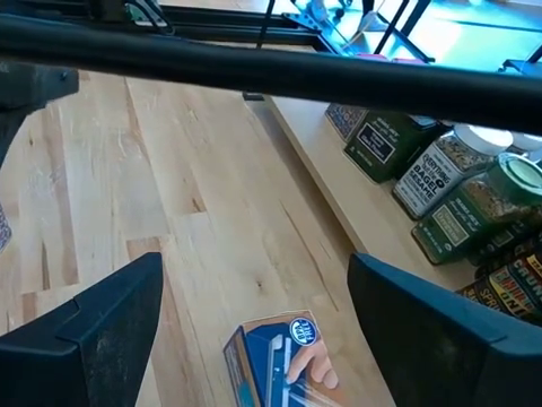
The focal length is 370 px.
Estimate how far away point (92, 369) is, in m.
0.062
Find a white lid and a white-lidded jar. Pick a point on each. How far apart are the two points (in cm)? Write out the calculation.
White lid: pixel (489, 140), depth ~ 29.9 cm
White-lidded jar: pixel (461, 153), depth ~ 31.7 cm
Offset across the image ~ 1.4 cm
Depth offset = 31.7 - 29.9 = 1.8 cm
Distance = sqrt(offset across the image**2 + depth offset**2) = sqrt(1.4**2 + 1.8**2) = 2.3 cm
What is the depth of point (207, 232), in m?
0.365
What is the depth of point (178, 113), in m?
0.471
